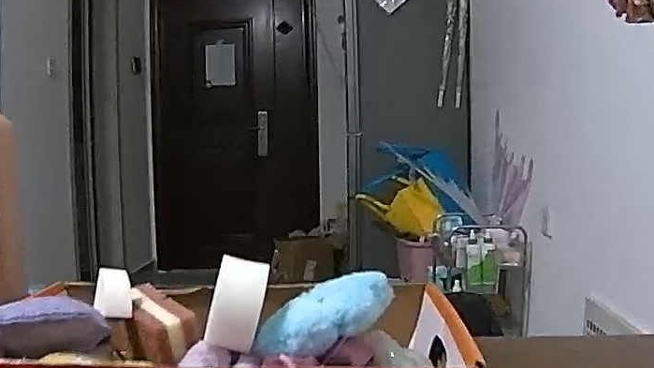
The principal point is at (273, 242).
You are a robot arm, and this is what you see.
Q1. With the camera at the origin and axes x right, y down, z forward, what are the coordinates of the pale blue plush toy in metres?
A1. (0.055, 0.023, 0.432)

